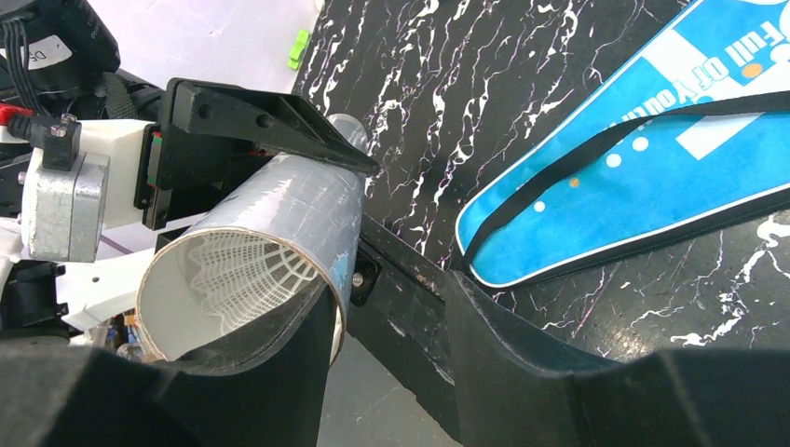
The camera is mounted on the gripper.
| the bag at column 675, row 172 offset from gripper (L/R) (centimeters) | right by 23.1 |
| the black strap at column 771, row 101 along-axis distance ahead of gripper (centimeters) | 18.0 |
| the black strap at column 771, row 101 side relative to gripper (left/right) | right |
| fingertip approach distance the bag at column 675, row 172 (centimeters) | 16.6 |
